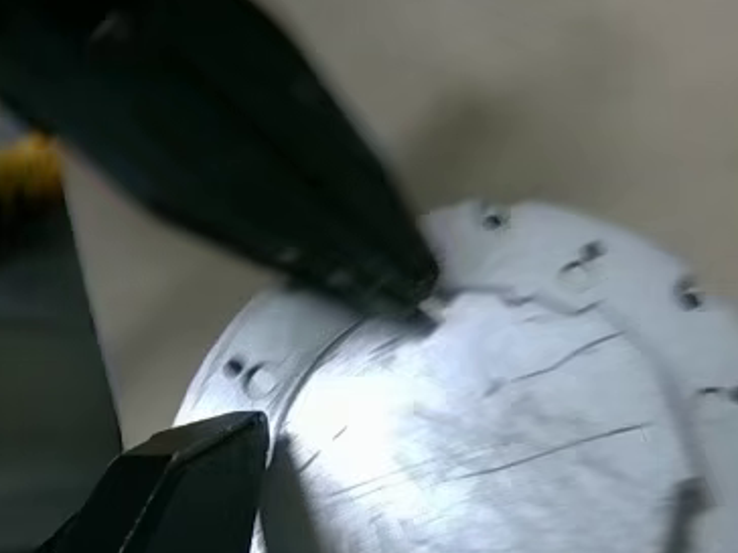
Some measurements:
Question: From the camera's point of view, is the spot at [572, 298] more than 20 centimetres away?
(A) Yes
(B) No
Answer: (B)

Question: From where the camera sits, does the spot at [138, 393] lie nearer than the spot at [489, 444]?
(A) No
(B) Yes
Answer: (A)

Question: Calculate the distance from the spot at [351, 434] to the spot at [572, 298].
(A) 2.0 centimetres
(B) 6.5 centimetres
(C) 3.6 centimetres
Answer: (C)

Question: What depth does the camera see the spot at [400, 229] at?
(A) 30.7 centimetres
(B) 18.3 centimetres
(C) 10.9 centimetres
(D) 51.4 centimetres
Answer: (C)

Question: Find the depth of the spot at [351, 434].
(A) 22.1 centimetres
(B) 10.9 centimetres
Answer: (B)

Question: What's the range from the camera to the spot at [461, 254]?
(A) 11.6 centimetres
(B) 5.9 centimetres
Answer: (A)

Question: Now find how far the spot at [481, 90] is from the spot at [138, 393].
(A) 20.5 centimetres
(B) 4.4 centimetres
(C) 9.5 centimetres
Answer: (C)

